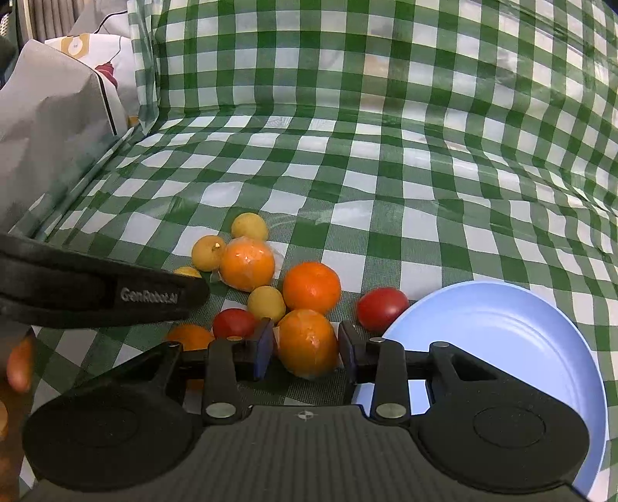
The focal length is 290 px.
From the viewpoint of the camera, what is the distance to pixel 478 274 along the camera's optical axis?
202 millimetres

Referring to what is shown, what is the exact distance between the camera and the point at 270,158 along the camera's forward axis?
306mm

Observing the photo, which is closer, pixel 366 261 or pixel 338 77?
pixel 366 261

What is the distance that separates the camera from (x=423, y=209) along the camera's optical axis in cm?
24.7

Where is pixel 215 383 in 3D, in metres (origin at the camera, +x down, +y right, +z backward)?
(0.033, -0.024, -0.068)

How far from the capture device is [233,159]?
30.6 centimetres

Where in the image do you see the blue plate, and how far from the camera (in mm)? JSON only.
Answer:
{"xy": [541, 331], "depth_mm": 159}

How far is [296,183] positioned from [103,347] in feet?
0.725

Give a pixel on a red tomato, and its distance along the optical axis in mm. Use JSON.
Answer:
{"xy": [382, 307], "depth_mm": 171}

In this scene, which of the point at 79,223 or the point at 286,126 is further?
the point at 286,126

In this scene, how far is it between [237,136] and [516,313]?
1.146ft

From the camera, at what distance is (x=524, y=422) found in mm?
42

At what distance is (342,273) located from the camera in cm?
21.1

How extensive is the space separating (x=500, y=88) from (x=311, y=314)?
0.394 meters

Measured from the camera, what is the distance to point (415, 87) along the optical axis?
318mm

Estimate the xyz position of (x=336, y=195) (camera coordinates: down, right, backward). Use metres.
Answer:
(-0.057, 0.028, -0.260)

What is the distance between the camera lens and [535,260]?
21.1cm

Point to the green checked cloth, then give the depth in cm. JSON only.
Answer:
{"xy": [347, 173], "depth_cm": 28.6}

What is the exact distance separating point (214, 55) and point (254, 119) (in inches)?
4.89

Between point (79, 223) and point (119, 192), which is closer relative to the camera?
point (79, 223)
